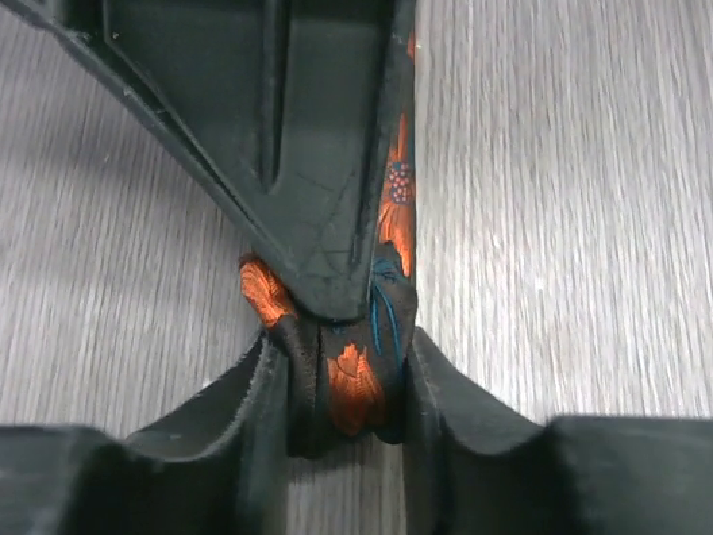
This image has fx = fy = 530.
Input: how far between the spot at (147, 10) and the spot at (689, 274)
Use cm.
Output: Approx. 16.7cm
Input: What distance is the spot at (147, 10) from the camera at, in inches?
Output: Approx. 3.8in
